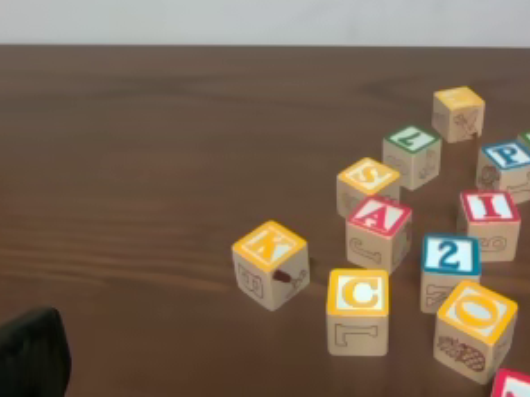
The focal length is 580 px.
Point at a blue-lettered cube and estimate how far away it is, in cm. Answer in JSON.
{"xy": [452, 251], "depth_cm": 30.3}
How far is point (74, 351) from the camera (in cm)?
29.1
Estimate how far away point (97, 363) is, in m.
0.28
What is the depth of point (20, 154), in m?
0.45
